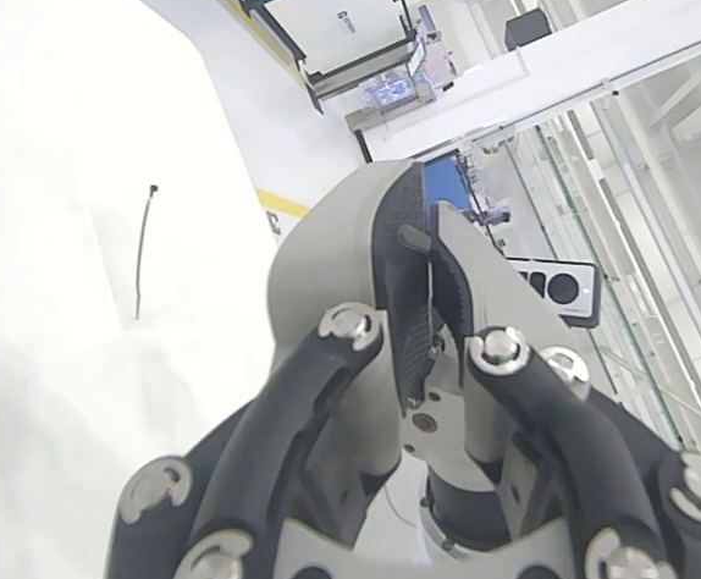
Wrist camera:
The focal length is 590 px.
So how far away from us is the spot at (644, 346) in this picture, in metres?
4.99 m
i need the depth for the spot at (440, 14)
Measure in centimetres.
462 cm
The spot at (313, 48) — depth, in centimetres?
361 cm
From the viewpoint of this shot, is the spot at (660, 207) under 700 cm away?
yes
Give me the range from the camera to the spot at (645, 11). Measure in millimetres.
2427 mm
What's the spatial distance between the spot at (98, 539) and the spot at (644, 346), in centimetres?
542 cm
